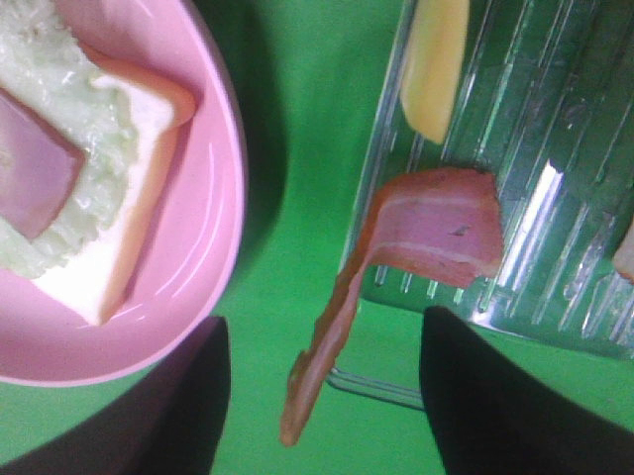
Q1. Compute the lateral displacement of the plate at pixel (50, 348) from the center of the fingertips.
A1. From here, 11.9 cm to the left.

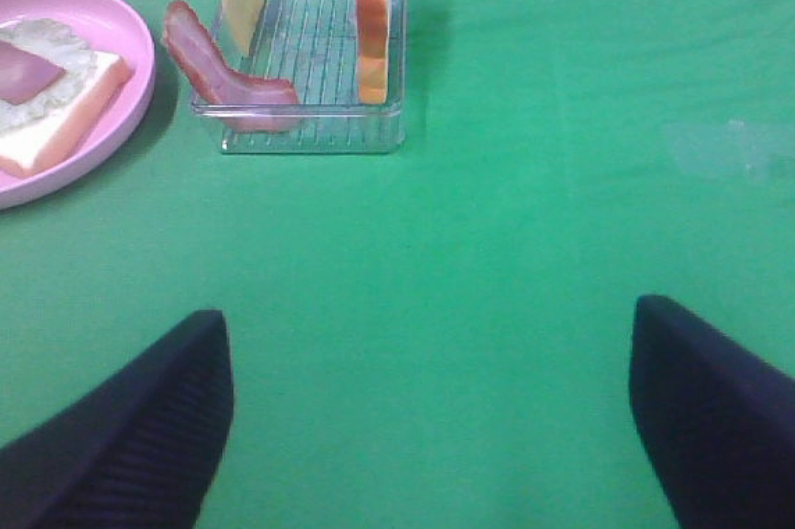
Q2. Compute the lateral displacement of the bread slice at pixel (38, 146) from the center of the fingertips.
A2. From here, 23.4 cm to the left.

